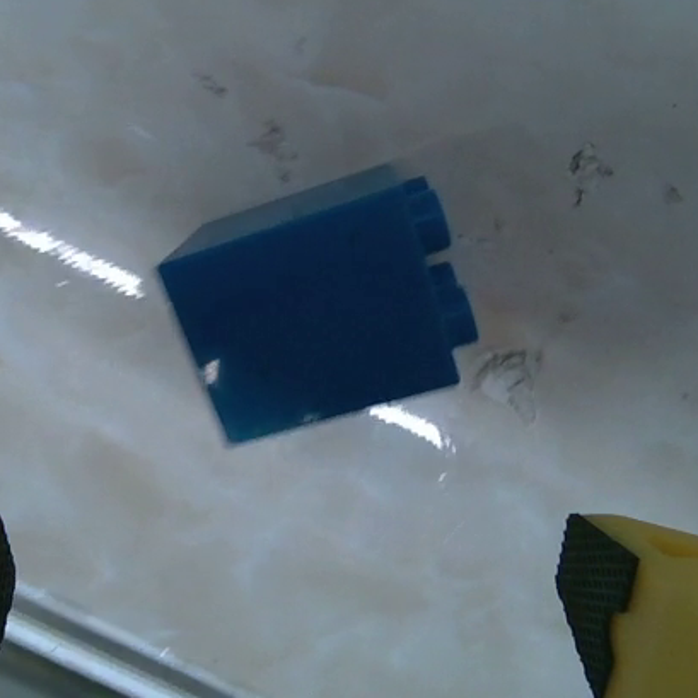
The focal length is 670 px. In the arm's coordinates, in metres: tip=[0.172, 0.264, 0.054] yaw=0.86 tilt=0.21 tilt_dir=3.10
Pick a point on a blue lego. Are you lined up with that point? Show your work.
Blue lego: pixel (314, 313)
Spot straight below the gripper: (316, 403)
Offset right in the image ≈ 0.002 m
Offset up in the image ≈ 0.030 m
Image right, in the arm's axes = (cos(yaw), sin(yaw)) = (cos(0.86), sin(0.86)) = (0.652, 0.758)
Image up, in the arm's axes = (-sin(yaw), cos(yaw)) = (-0.758, 0.652)
Move = offset right × image right + offset up × image up = 0.002 × (0.652, 0.758) + 0.030 × (-0.758, 0.652) = (-0.021, 0.021) m
Target = tip + move = (0.172, 0.264) + (-0.021, 0.021) = (0.151, 0.285) m
Length of the move = √((-0.021)² + 0.021²) = 0.030 m
Lined up (within 0.02 m)? 0.030 ≥ 0.02, so no
